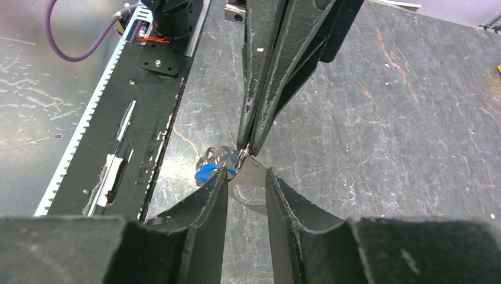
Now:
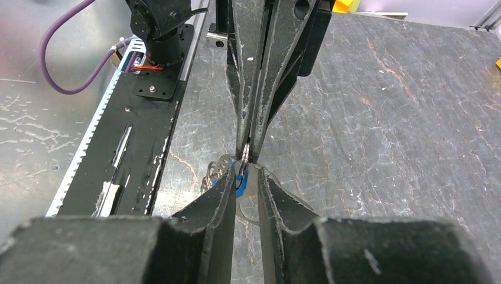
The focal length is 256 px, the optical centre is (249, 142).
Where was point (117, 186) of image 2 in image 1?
[120, 159]
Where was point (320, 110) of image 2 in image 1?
[323, 99]
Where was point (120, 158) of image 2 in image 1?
[124, 132]
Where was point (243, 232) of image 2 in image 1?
[241, 213]
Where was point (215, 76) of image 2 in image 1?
[222, 54]
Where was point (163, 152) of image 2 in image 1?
[167, 129]
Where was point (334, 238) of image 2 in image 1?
on the gripper
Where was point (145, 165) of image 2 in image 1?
[149, 141]
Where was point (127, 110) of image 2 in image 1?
[131, 83]
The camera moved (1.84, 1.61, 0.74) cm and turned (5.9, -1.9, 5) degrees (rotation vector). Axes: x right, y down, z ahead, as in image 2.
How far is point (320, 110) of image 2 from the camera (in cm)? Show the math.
Match in image 1: (323, 99)
Lens distortion: small
Without the rotation = (323, 99) rotated by (-5.9, 1.9, -5) degrees = (328, 119)
Parallax in y = 119 - 110 = 9 px, too small to triangulate
Depth: about 45.8 cm
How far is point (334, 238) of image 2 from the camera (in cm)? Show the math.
Match in image 1: it moves with the camera, so can't triangulate
Depth: about 3.2 cm
